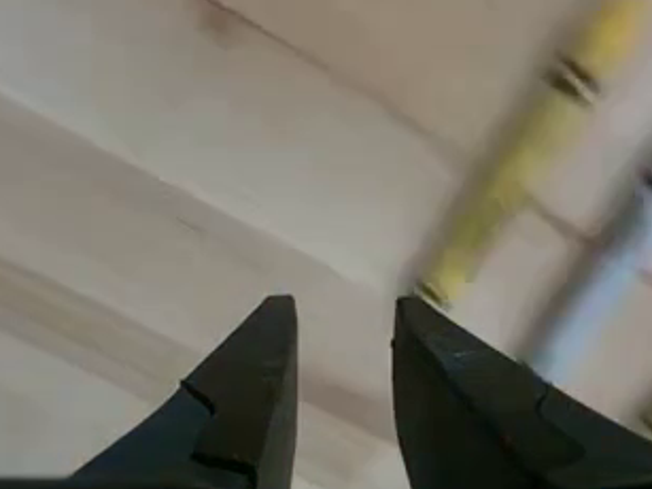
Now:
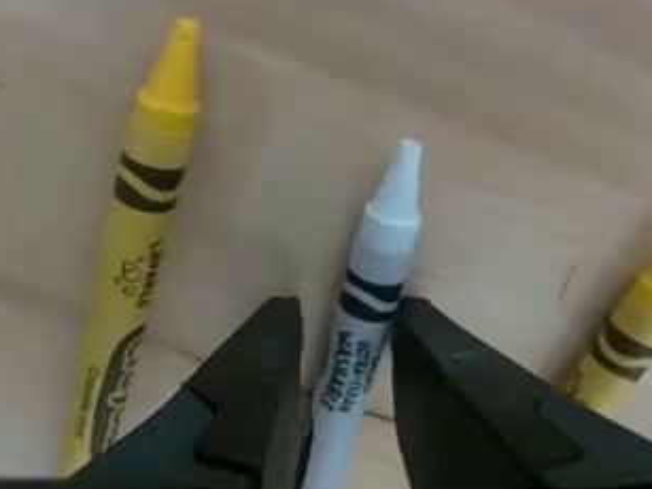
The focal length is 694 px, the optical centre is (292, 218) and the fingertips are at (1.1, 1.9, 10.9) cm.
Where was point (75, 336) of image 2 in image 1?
[465, 187]
